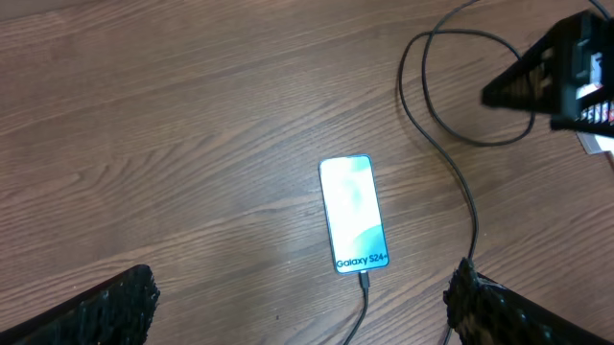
By my estimate, pixel (79, 63) is 45 cm from the camera.
Measured point to point, pixel (79, 63) and pixel (19, 262) are 28 cm apart.
The z-distance from the camera to pixel (509, 172) is 48 cm.
Pixel (505, 200) and pixel (509, 172) sit about 5 cm from each other.
In camera coordinates, pixel (505, 200) has a depth of 47 cm.
Measured in 3D, the distance from pixel (102, 182) to pixel (376, 144) is 39 cm.
Between pixel (19, 262) and pixel (424, 38), the one closer to the camera is pixel (19, 262).
Seen from the camera, pixel (102, 182) lies at a depth of 42 cm.
